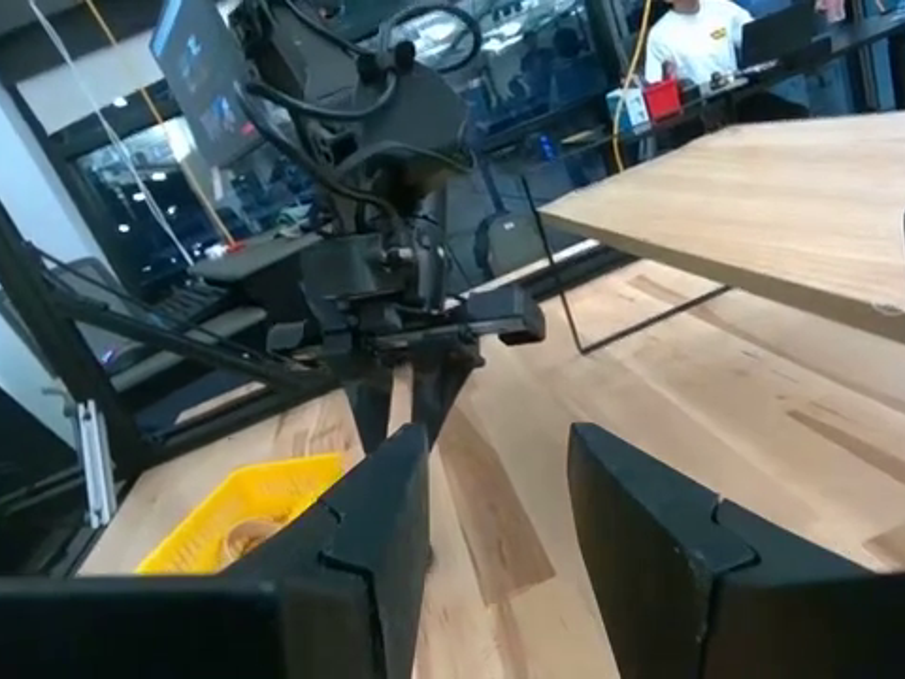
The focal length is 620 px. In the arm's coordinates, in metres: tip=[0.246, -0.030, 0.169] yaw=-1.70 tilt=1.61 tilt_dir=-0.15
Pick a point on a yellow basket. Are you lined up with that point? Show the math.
Yellow basket: pixel (270, 491)
Going straight down, the gripper lands: below the picture
Offset right in the picture ~ -0.223 m
Offset up in the picture ~ 0.326 m
Picture right, in the arm's axes = (cos(yaw), sin(yaw)) = (cos(-1.70), sin(-1.70)) = (-0.129, -0.992)
Picture up, in the arm's axes = (-sin(yaw), cos(yaw)) = (0.992, -0.129)
Move = offset right * picture right + offset up * picture up = -0.223 * (-0.129, -0.992) + 0.326 * (0.992, -0.129) = (0.352, 0.179) m
Target = tip + move = (0.246, -0.030) + (0.352, 0.179) = (0.598, 0.149) m
Distance to move = sqrt(0.352**2 + 0.179**2) = 0.395 m
Lined up (within 0.02 m)? 0.395 >= 0.02, so no
